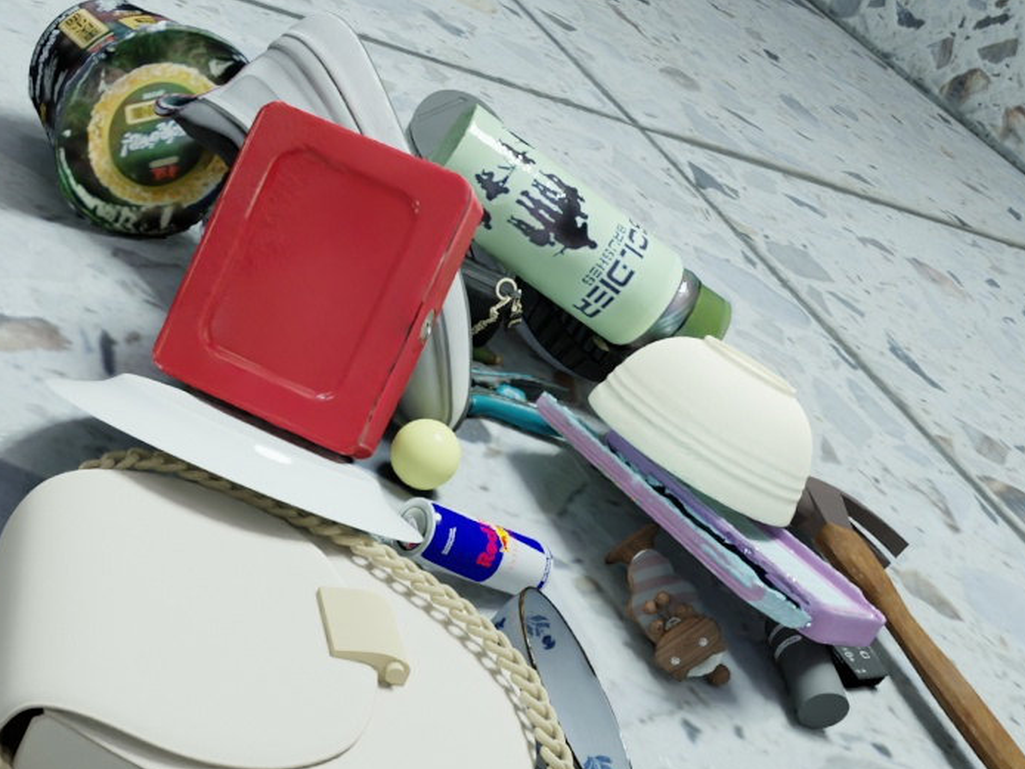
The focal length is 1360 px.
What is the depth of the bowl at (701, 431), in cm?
86.6
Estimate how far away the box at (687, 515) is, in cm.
81.9
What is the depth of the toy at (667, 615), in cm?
76.7
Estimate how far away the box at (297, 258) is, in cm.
71.2
